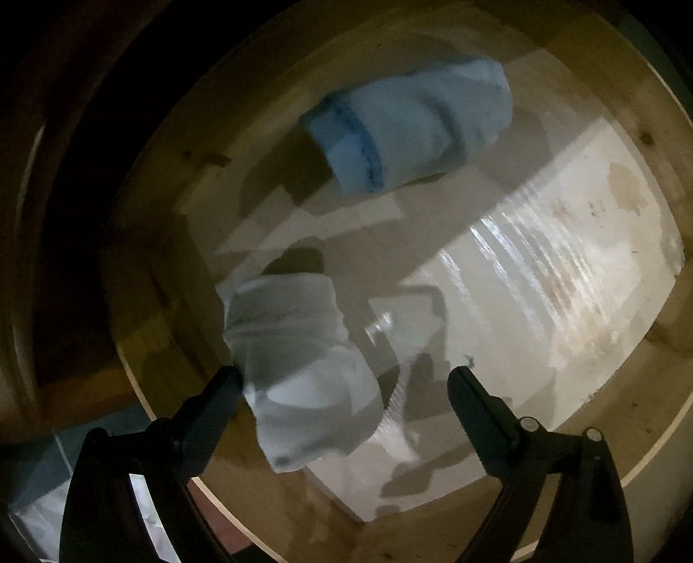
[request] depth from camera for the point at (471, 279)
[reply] 11.0 centimeters.
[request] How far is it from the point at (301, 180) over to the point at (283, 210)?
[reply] 1.8 centimeters.
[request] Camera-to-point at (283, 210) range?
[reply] 13.4 centimeters.
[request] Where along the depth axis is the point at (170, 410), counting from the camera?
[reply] 11.5 centimeters.
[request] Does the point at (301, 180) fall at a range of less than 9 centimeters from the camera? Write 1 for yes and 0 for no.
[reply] 0
